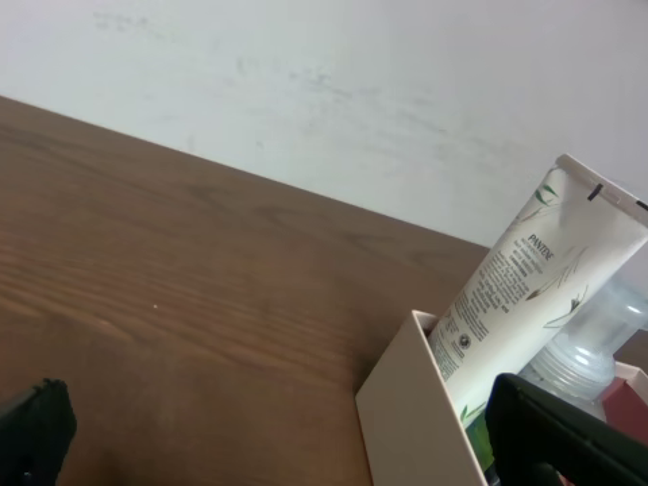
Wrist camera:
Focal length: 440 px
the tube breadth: 0.053 m
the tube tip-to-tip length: 0.126 m
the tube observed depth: 0.204 m
